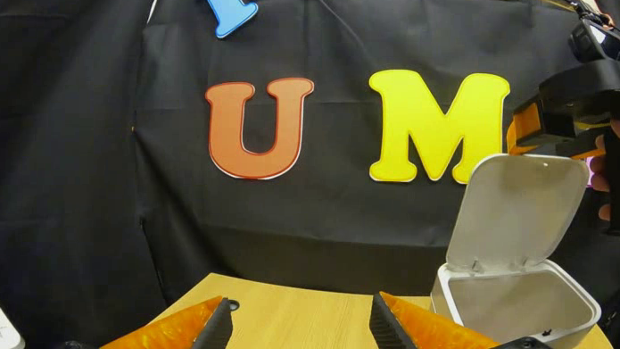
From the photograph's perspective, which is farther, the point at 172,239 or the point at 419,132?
the point at 172,239

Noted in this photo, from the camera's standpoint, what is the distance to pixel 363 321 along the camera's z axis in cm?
51.5

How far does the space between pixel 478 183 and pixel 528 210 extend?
90 mm

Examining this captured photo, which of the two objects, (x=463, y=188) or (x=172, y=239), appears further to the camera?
(x=172, y=239)

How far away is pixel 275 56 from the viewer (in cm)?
65.2

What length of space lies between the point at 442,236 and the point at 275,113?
1.688ft

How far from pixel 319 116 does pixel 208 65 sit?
0.349 m

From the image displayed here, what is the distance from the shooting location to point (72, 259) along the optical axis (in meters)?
0.482

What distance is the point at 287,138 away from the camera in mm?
657

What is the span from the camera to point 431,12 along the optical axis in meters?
0.558

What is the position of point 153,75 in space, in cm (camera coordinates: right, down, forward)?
(-43.2, -31.7, 66.5)

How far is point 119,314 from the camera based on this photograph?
0.579 m

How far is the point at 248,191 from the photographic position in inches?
26.84

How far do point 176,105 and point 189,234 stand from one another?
1.320 feet

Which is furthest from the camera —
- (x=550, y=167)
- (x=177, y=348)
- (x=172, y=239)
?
(x=172, y=239)

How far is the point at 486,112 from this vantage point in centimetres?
55.5

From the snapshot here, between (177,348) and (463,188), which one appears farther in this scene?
(463,188)

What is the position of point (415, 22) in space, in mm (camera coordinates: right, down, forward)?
(257, -423, 573)

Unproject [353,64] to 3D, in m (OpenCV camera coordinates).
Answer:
(0.102, -0.291, 0.615)

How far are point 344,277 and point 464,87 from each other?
58.7 cm

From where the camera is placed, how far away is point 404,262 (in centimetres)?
62.0

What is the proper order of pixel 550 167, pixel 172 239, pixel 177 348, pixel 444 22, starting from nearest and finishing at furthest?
1. pixel 177 348
2. pixel 550 167
3. pixel 444 22
4. pixel 172 239

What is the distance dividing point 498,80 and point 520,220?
449 millimetres
